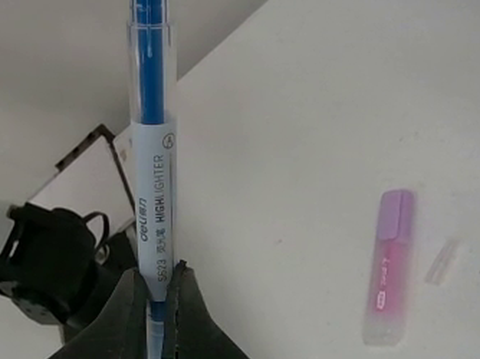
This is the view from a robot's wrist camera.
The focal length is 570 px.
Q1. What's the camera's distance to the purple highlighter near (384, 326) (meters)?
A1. 0.375 meters.

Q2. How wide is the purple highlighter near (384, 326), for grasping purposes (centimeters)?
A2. 2.3 centimeters.

